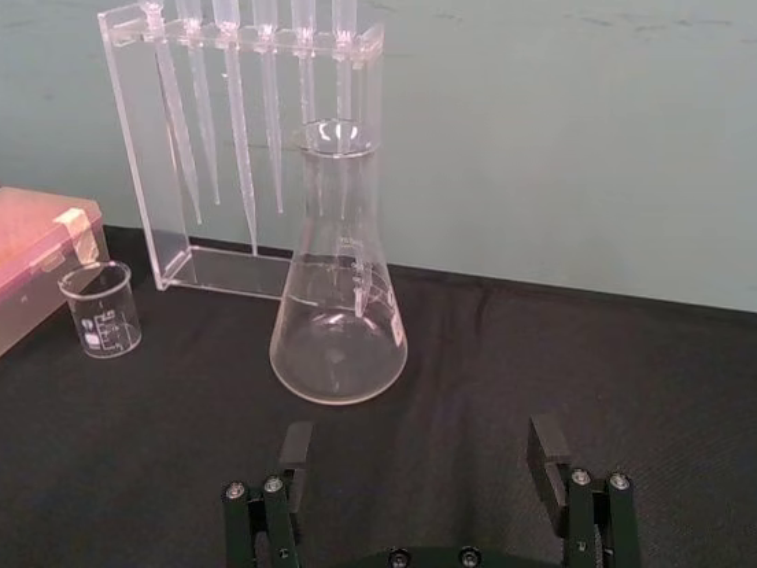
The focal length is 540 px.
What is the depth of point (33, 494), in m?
0.261
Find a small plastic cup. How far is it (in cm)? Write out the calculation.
Pixel: (98, 290)
Edge pixels: (89, 264), (123, 353)
Apparent size = √((123 - 89)² + (353 - 264)²) = 95 px
Actual size ≈ 6.1 cm
Distance = focal length · actual size / apparent size = 540 · 6.1 / 95 = 34.7 cm
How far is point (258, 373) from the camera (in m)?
0.333
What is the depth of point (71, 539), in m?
0.244
